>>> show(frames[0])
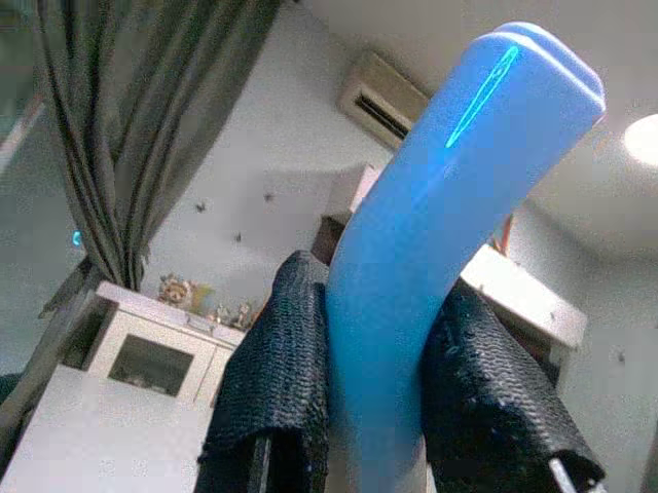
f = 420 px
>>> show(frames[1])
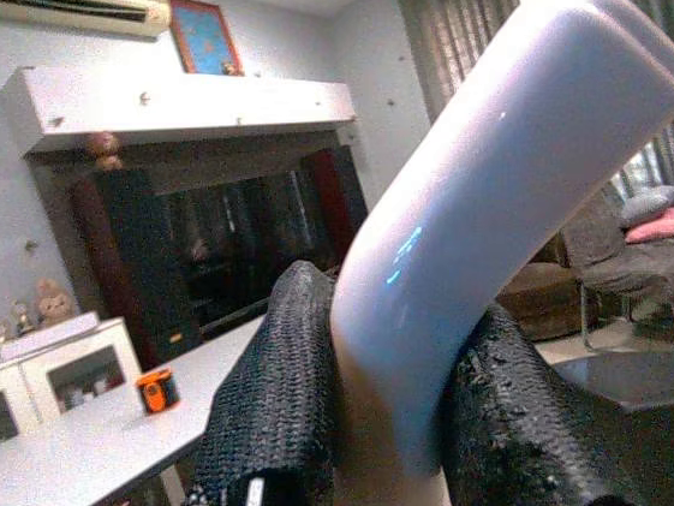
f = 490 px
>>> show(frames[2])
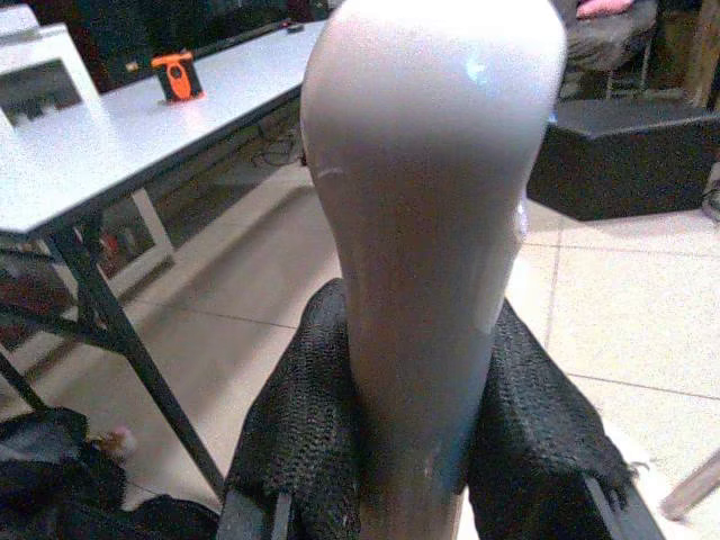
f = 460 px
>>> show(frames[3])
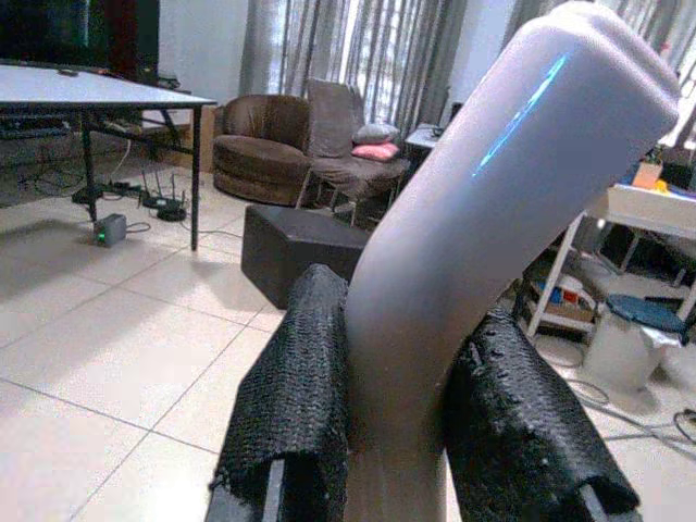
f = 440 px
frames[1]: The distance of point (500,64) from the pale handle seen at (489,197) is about 0.019 metres.
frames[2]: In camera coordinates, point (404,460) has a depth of 0.065 metres.
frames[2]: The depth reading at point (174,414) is 0.699 metres.
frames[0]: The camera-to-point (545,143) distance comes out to 0.068 metres.
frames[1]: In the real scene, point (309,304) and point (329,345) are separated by 0.009 metres, point to point.
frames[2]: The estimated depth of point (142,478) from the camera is 0.949 metres.
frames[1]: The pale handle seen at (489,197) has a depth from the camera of 0.066 metres.
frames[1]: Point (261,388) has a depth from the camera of 0.061 metres.
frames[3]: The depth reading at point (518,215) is 0.063 metres.
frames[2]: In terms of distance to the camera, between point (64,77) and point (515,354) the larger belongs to point (64,77).
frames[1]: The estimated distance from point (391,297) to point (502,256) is 0.017 metres.
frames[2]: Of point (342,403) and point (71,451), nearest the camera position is point (342,403).
